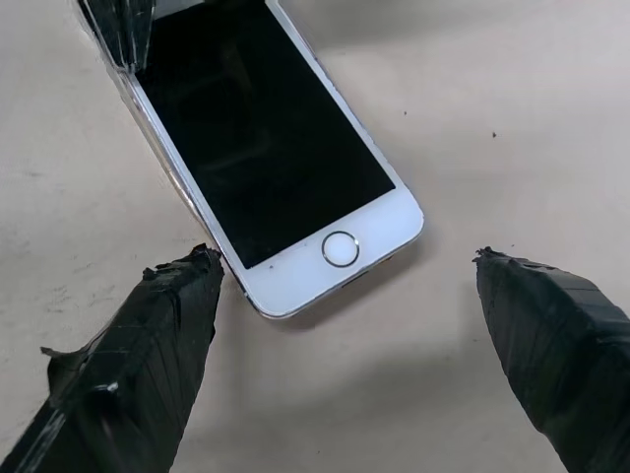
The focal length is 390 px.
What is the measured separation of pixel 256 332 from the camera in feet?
0.372

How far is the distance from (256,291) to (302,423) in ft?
0.133

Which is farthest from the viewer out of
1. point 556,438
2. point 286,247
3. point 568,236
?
point 568,236

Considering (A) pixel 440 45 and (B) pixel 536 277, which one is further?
(A) pixel 440 45

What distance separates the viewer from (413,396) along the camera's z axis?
114 millimetres

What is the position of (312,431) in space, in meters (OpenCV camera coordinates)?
(0.001, 0.055, 0.108)

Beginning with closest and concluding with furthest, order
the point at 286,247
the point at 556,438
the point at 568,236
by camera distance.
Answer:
1. the point at 556,438
2. the point at 286,247
3. the point at 568,236

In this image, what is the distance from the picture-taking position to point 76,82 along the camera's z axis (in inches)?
4.88

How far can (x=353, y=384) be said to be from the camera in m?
0.113

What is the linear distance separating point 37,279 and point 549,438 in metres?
0.131

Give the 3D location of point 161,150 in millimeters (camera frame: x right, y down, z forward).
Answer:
(-44, -25, 114)

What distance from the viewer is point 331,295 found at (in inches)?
4.75

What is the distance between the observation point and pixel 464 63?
149 millimetres

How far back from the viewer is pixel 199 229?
119 millimetres

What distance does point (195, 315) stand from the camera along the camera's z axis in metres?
0.081

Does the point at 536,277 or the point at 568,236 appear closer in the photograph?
the point at 536,277

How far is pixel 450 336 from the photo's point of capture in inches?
4.76

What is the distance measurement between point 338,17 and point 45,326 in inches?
5.59

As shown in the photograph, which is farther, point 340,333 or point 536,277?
point 340,333

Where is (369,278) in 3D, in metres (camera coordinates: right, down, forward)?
(0.019, 0.013, 0.124)

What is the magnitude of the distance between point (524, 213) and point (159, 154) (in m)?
0.124

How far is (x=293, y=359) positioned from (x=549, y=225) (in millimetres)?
101
